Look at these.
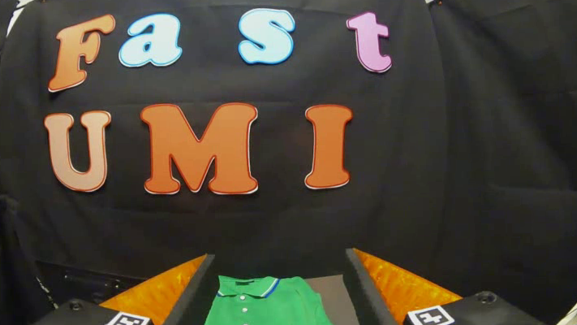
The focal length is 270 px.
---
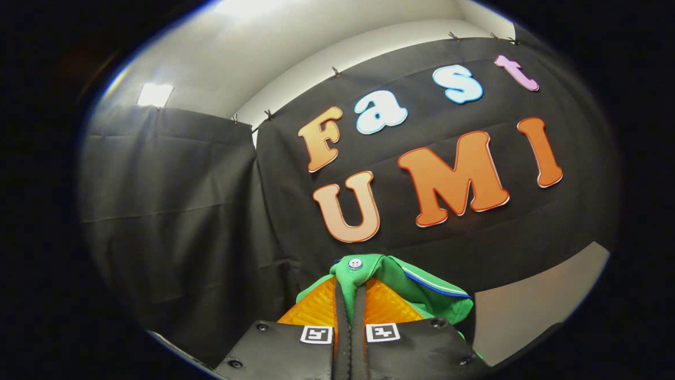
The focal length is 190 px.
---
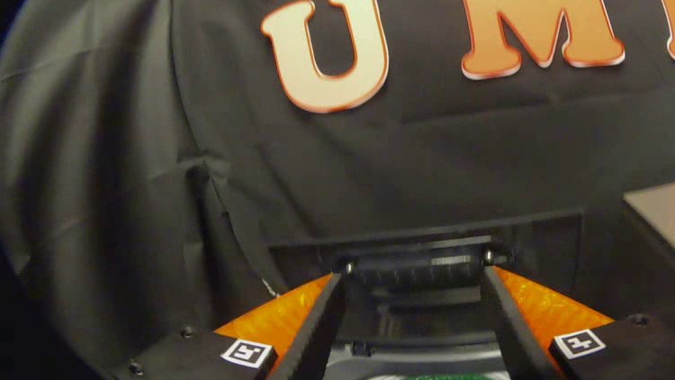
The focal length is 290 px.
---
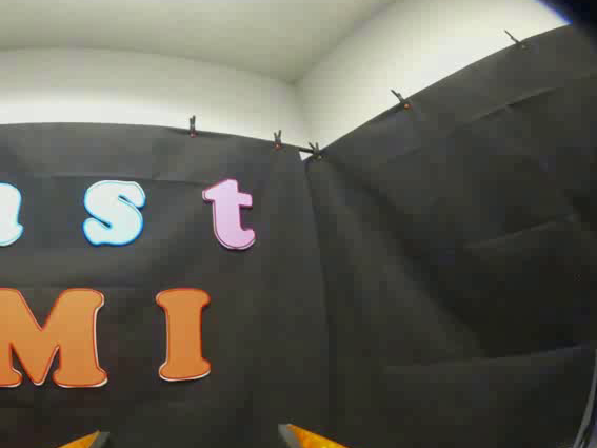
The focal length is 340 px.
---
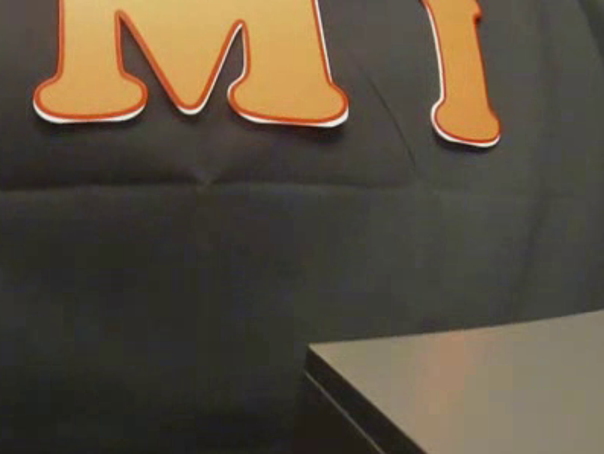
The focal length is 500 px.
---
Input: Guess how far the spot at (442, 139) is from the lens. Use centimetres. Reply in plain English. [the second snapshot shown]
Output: Its depth is about 64.3 cm.
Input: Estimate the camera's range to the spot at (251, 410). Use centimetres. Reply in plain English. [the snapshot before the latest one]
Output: Its depth is about 99.2 cm.
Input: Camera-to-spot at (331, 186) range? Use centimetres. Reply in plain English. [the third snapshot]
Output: I'd say 73.0 cm.
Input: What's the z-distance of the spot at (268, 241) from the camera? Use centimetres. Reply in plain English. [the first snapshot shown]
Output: 90.3 cm or so.
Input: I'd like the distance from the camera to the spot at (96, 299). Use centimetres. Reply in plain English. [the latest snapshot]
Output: Roughly 50.0 cm from the viewpoint.
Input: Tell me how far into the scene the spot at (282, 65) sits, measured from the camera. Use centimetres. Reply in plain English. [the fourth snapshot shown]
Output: Maybe 235.6 cm.
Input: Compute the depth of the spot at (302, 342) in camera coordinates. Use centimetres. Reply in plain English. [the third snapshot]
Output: Close to 9.4 cm.
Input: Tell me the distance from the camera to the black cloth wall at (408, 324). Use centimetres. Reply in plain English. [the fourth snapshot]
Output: 109.1 cm or so.
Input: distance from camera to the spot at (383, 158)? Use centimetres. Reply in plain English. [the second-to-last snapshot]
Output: It's roughly 134.4 cm from the lens.
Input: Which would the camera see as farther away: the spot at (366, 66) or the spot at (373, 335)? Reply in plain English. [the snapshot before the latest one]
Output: The spot at (366, 66) is more distant.
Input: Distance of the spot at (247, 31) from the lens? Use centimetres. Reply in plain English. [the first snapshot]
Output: About 85.0 cm.
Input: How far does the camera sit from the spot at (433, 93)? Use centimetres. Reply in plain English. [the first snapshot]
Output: I'd say 103.3 cm.
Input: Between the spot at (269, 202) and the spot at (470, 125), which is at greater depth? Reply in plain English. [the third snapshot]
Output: The farther one is the spot at (269, 202).
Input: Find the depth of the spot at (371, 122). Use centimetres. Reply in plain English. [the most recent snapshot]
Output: Looks like 62.5 cm.
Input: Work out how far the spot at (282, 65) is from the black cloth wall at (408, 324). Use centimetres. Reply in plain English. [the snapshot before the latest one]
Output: About 217.4 cm, straight-line.
